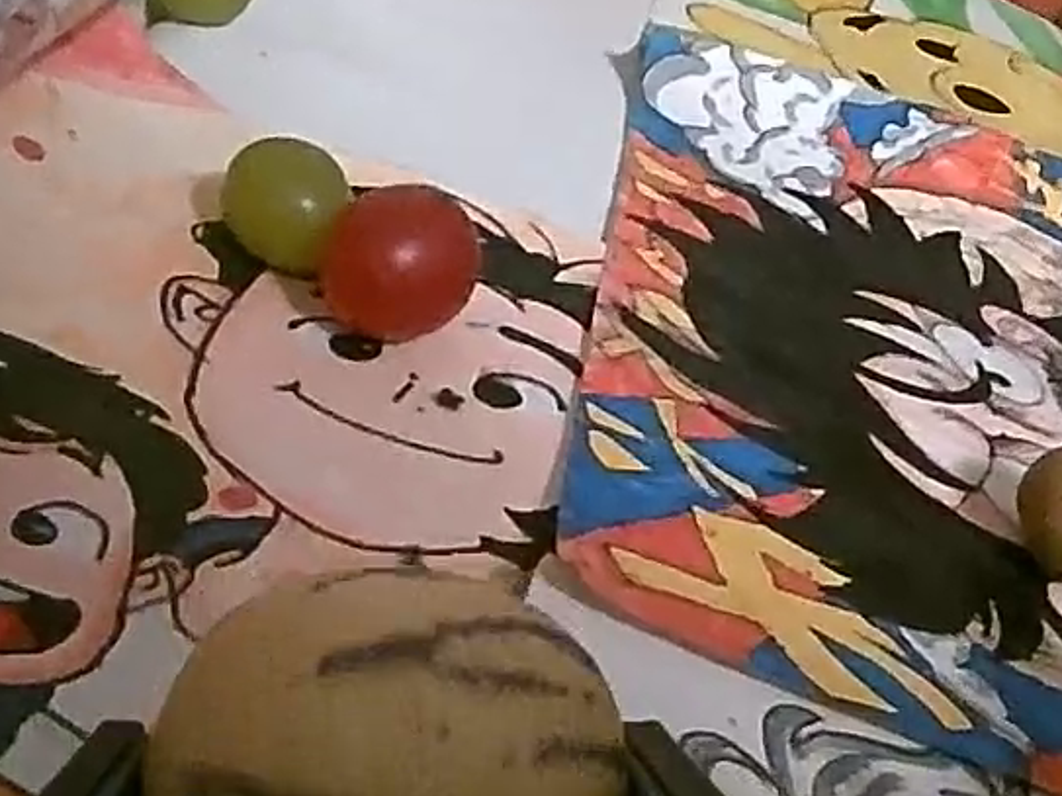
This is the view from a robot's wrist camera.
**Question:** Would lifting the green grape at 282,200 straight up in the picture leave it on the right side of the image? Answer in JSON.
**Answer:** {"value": "no"}

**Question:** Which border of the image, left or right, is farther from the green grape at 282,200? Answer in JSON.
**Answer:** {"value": "right"}

